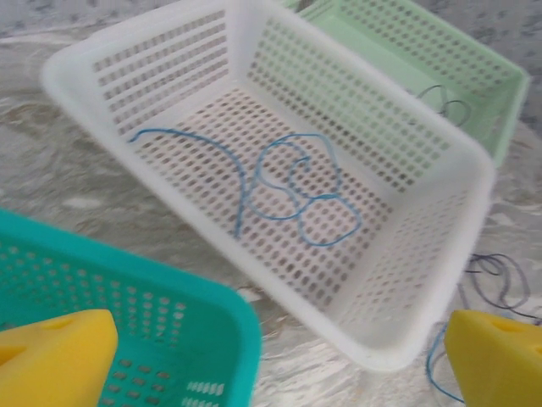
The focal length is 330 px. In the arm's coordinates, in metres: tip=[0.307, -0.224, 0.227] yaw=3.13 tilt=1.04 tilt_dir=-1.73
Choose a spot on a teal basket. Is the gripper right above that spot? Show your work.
Teal basket: at (190, 337)
Spot straight below the gripper: (234, 372)
Gap right in the image ≈ -0.025 m
Gap up in the image ≈ 0.028 m
Image right, in the arm's axes = (cos(yaw), sin(yaw)) = (cos(3.13), sin(3.13)) = (-1.000, 0.012)
Image up, in the arm's axes = (-sin(yaw), cos(yaw)) = (-0.012, -1.000)
Move = gap right × image right + gap up × image up = -0.025 × (-1.000, 0.012) + 0.028 × (-0.012, -1.000) = (0.025, -0.028) m
Target = tip + move = (0.307, -0.224) + (0.025, -0.028) = (0.332, -0.252) m
Length of the move = √(0.025² + (-0.028)²) = 0.038 m
Lined up (within 0.02 m)? 0.038 ≥ 0.02, so no
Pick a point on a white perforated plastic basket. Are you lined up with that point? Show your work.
White perforated plastic basket: at (235, 72)
Spot straight below the gripper: (234, 372)
Gap right in the image ≈ -0.012 m
Gap up in the image ≈ 0.361 m
Image right, in the arm's axes = (cos(yaw), sin(yaw)) = (cos(3.13), sin(3.13)) = (-1.000, 0.012)
Image up, in the arm's axes = (-sin(yaw), cos(yaw)) = (-0.012, -1.000)
Move = gap right × image right + gap up × image up = -0.012 × (-1.000, 0.012) + 0.361 × (-0.012, -1.000) = (0.008, -0.361) m
Target = tip + move = (0.307, -0.224) + (0.008, -0.361) = (0.315, -0.585) m
Length of the move = √(0.008² + (-0.361)²) = 0.361 m
Lined up (within 0.02 m)? 0.361 ≥ 0.02, so no
